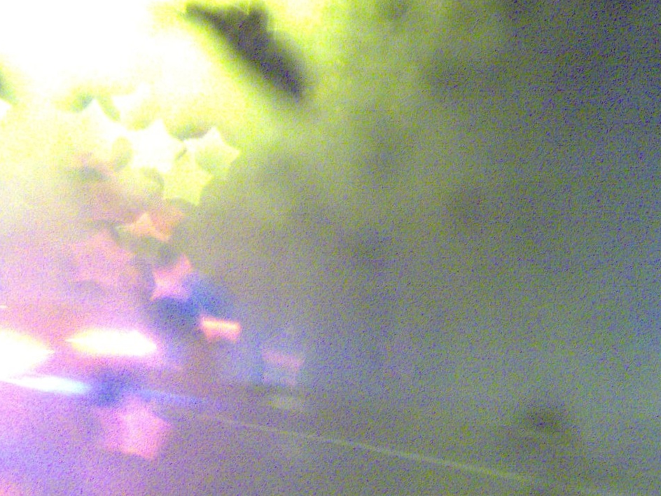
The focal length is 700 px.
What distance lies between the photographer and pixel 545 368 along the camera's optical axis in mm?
6995

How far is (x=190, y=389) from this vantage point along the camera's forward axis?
4.91m

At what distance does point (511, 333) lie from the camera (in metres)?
7.40

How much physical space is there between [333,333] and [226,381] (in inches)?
182

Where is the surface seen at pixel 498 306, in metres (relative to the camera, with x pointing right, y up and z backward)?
(1.85, -0.62, -7.49)

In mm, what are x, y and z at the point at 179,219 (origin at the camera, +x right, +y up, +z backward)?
(-2571, 470, -12639)

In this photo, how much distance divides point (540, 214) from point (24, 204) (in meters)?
14.0

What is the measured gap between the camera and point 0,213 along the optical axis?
739 inches

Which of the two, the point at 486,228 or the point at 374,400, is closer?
the point at 486,228

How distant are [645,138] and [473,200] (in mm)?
2079

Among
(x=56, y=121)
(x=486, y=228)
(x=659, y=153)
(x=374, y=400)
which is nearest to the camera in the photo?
(x=659, y=153)

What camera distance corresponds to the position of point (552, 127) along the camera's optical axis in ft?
23.2

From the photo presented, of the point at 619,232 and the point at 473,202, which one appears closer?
the point at 619,232

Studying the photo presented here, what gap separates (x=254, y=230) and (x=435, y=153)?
379 cm

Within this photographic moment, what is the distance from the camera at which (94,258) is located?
1536 cm

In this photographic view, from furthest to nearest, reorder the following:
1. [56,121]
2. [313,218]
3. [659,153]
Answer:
[56,121]
[313,218]
[659,153]

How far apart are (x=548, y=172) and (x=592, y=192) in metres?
0.53

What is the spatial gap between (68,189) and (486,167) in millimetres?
10721

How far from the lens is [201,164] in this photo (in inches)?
468

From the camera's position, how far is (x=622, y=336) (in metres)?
6.40

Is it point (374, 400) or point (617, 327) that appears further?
point (374, 400)

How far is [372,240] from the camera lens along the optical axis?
910 cm

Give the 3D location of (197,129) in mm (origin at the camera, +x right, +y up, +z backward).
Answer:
(-2076, 1809, -11608)
